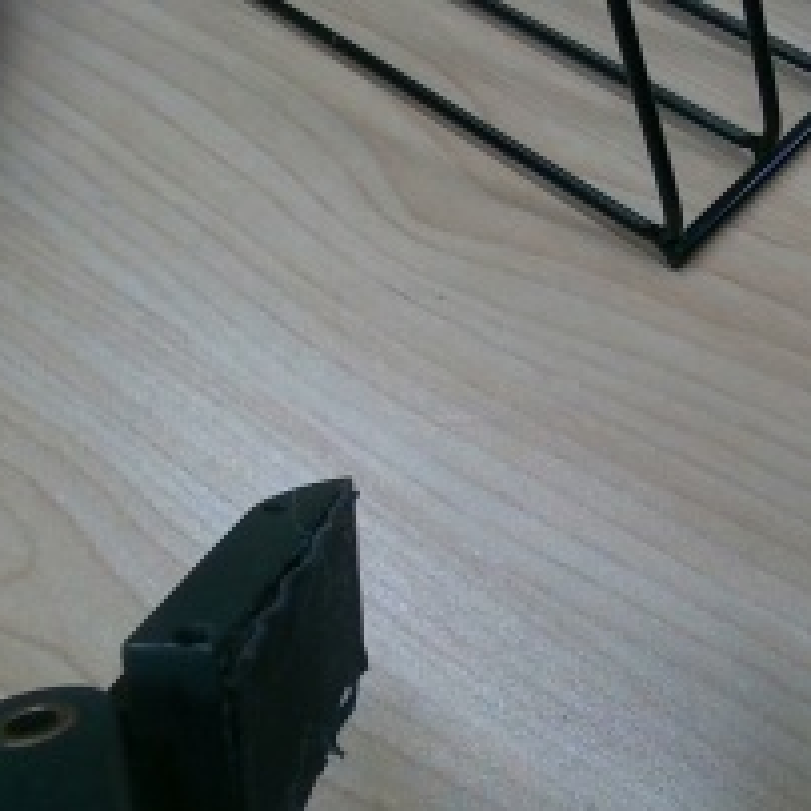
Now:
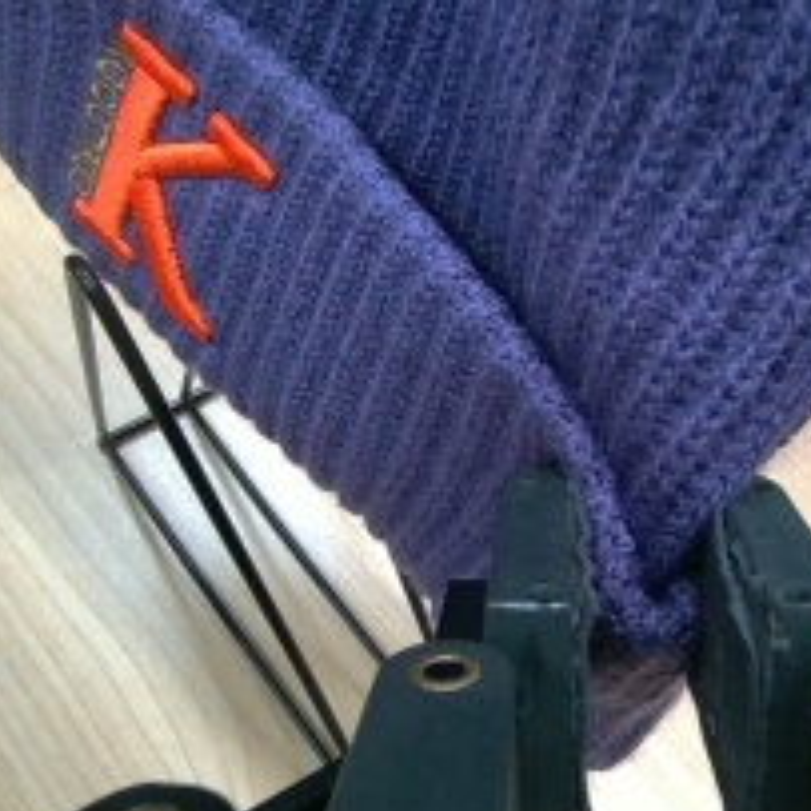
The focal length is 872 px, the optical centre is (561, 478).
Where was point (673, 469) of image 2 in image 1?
moved
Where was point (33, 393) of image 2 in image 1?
out of view
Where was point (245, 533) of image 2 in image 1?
out of view
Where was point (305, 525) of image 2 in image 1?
out of view
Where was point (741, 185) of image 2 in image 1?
moved
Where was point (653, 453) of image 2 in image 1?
moved
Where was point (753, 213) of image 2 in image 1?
moved
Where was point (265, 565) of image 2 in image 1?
out of view
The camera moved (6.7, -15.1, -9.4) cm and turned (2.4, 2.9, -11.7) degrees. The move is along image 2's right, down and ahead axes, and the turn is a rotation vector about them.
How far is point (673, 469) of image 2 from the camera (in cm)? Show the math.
Same point in image 1: it moved, so can't triangulate
Depth by eye ≈ 9.6 cm
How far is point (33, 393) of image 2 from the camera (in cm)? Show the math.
Same point in image 1: out of view, so can't triangulate
Depth by eye ≈ 32.3 cm
